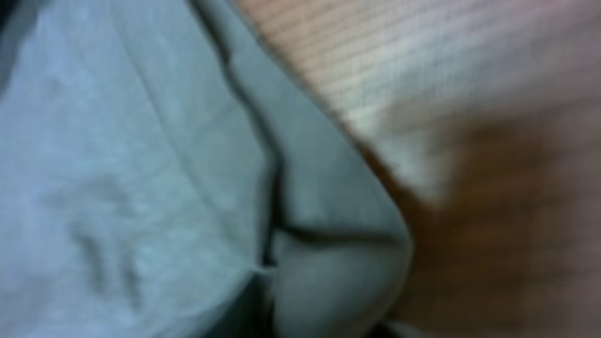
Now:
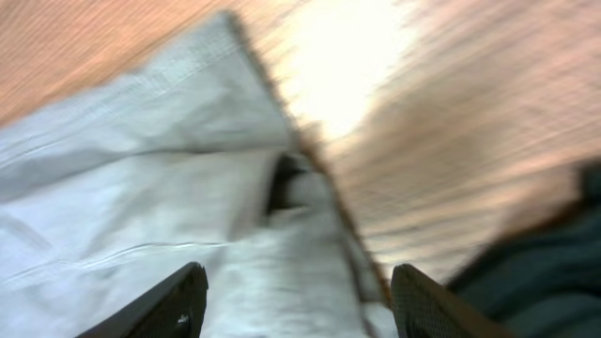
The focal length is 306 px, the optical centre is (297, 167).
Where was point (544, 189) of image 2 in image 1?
out of view
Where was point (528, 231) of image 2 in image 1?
out of view
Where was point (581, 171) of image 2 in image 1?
out of view
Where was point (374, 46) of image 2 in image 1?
out of view
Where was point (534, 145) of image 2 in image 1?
out of view
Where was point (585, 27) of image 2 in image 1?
out of view
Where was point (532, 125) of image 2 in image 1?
out of view
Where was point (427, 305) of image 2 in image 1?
on the gripper
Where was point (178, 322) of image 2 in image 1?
on the gripper
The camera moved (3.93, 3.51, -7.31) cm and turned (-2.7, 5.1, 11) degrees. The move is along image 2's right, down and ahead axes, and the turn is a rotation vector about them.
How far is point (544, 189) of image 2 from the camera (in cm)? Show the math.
Match in image 1: out of view, so can't triangulate
Depth ≈ 13.8 cm
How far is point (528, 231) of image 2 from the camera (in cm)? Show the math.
Match in image 1: out of view, so can't triangulate
Depth ≈ 14.3 cm
